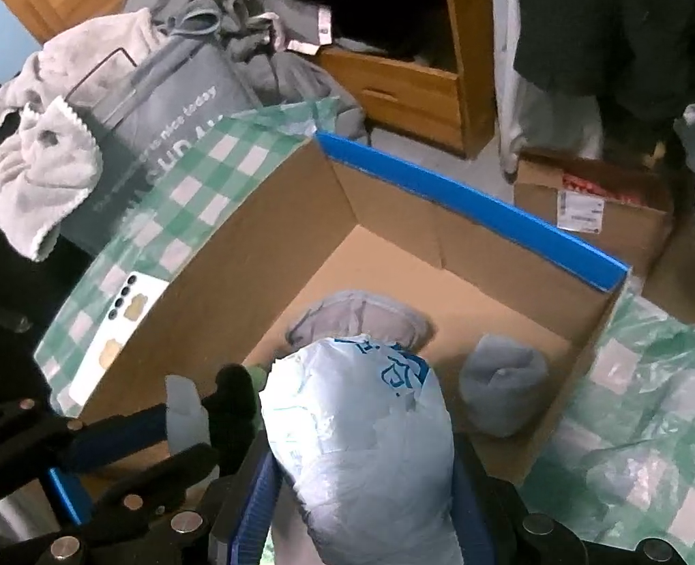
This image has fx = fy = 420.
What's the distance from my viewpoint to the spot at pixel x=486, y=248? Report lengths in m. 0.253 m
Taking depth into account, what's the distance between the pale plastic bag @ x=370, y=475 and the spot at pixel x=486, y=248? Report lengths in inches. 7.6 in
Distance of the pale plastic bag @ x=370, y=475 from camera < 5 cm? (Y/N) N
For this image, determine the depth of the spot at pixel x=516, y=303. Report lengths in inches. 11.0 in
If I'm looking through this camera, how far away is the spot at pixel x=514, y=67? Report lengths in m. 0.441 m
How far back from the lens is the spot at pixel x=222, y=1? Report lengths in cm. 65.4 cm
